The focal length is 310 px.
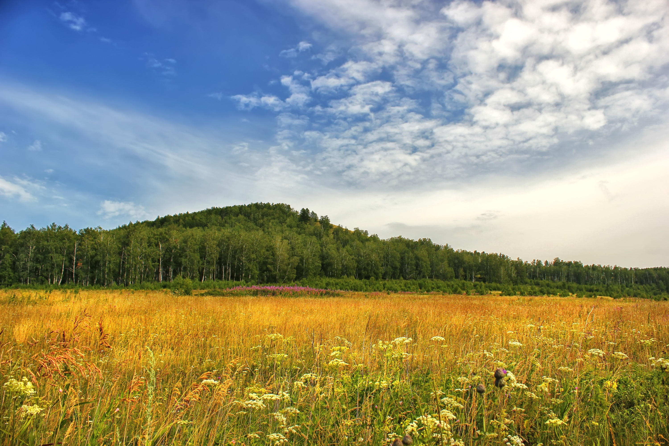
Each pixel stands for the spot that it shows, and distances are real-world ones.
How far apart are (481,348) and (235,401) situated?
453 cm

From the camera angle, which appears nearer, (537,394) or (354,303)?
(537,394)

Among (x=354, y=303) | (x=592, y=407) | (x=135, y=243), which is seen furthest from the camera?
(x=135, y=243)

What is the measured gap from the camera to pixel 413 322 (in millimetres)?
10406

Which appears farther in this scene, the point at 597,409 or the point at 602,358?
the point at 602,358

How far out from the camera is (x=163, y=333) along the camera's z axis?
24.6 ft

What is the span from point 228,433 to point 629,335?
10.1 m

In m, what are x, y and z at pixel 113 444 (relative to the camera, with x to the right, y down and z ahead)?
(-1.79, 1.79, 2.48)

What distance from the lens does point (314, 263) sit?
7638 centimetres

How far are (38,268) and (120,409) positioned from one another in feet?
271

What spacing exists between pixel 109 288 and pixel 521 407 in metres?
50.9

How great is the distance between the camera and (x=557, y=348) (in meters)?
6.36

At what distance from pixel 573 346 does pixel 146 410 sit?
7856mm

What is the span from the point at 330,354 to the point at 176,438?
6.44 feet

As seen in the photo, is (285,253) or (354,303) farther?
(285,253)

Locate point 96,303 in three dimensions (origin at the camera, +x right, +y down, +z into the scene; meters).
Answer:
(-10.44, 3.54, 13.44)

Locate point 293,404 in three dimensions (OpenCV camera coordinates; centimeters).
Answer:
(-49, 218, 369)

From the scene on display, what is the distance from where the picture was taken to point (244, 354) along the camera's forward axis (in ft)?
20.3

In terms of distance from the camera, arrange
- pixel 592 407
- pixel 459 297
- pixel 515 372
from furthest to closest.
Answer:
pixel 459 297, pixel 515 372, pixel 592 407

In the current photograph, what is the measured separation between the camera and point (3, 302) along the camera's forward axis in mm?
15078

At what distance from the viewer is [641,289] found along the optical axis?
71062 mm

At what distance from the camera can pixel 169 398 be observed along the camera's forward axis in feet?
13.7

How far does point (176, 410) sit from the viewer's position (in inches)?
135
